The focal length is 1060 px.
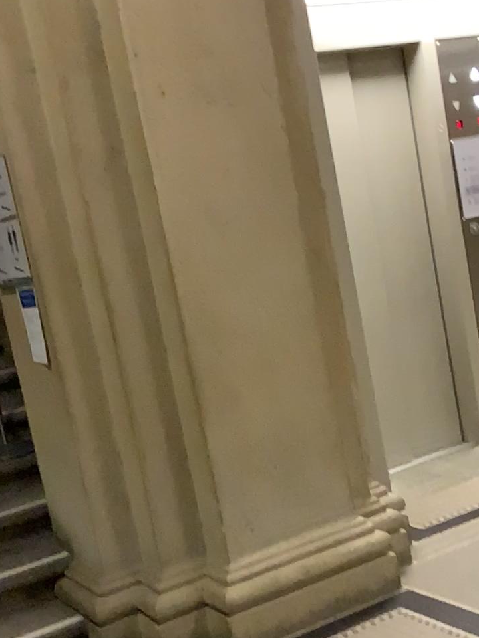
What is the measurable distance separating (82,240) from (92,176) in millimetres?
223

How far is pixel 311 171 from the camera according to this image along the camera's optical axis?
12.9 feet

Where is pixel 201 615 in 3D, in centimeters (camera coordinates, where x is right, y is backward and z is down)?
(-13, -368, 104)

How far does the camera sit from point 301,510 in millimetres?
3834

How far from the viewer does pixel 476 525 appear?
14.1ft

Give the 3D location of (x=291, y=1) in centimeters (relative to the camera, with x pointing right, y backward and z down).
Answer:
(19, -396, -117)

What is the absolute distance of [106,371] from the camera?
3.73 m

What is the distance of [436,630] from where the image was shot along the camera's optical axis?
3402 mm

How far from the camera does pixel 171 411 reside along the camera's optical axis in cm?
373

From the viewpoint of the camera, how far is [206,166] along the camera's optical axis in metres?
3.64

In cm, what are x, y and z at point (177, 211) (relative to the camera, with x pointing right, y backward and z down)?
(-21, -358, -36)

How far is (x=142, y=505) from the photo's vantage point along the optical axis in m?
3.81

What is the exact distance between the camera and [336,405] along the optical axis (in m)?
3.94
